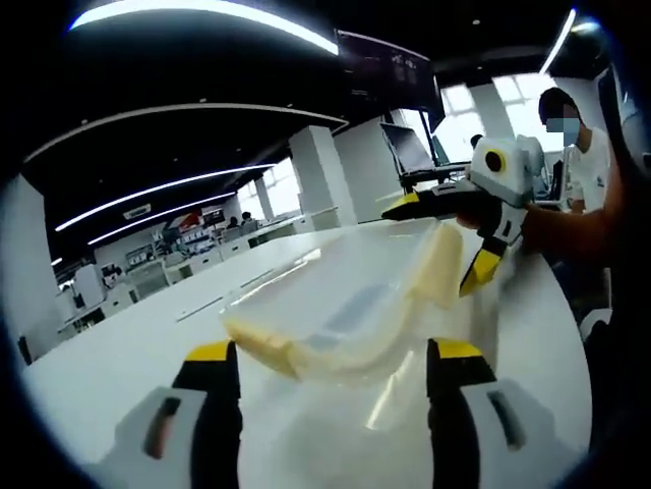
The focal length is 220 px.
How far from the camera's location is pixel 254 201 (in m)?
5.613

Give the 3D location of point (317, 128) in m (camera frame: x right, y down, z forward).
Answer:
(-0.276, -2.507, 4.222)

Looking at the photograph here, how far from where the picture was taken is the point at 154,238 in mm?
4789

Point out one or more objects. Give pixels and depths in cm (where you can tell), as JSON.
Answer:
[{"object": "cream latch", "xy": [259, 344], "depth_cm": 9.4}, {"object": "stand", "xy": [409, 176], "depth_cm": 76.0}, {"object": "white table", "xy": [112, 357]}, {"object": "white shirt", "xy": [588, 199]}, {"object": "clear plastic storage box", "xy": [341, 301]}]

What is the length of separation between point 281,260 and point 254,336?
55.0 centimetres

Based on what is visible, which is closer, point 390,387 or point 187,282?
point 390,387

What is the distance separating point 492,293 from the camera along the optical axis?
0.561ft

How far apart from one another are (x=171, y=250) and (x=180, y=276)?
3447 mm

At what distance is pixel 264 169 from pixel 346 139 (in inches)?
91.88

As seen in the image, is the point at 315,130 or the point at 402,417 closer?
the point at 402,417

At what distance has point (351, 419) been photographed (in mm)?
103

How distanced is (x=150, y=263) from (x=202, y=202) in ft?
14.579

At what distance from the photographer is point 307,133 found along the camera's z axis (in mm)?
4121

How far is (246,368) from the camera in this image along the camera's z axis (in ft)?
0.585

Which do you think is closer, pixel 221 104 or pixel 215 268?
pixel 215 268

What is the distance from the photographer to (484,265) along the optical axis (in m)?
0.146

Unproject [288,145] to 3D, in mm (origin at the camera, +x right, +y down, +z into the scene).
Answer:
(-1038, -2421, 4830)

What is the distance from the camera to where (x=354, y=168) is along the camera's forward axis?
514.5 cm
